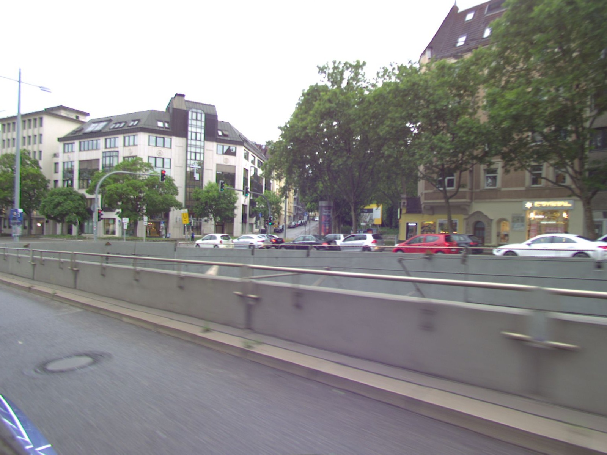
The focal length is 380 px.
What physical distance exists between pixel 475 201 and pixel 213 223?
43481 mm

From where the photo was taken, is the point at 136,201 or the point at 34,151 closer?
the point at 136,201

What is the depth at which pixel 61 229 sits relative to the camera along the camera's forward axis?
247 feet

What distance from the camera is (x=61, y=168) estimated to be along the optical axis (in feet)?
247

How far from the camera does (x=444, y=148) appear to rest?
23776 millimetres

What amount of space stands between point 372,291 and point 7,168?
259ft

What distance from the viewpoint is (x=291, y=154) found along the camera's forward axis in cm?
3251

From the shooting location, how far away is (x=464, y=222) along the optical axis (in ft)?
112

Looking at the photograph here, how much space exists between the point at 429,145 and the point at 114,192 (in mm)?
43980

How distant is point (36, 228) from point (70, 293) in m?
86.1

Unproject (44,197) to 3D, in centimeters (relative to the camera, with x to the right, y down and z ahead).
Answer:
(-4684, -529, 6963)

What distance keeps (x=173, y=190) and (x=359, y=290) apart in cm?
5141

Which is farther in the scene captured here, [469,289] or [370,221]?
[370,221]

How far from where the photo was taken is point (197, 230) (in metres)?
68.9

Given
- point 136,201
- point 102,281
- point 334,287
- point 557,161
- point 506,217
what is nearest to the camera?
point 102,281

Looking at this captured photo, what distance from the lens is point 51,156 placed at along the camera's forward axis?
3080 inches

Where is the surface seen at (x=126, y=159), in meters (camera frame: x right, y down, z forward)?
(-30.74, -11.50, 66.57)

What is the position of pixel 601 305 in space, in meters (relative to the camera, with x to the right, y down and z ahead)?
(7.80, 1.98, 9.70)

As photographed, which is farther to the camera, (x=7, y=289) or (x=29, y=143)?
(x=29, y=143)

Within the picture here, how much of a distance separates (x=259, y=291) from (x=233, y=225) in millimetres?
55623

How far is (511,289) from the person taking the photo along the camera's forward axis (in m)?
11.1

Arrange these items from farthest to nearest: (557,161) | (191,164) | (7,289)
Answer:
(191,164) > (557,161) > (7,289)

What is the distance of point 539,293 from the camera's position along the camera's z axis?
34.9 feet
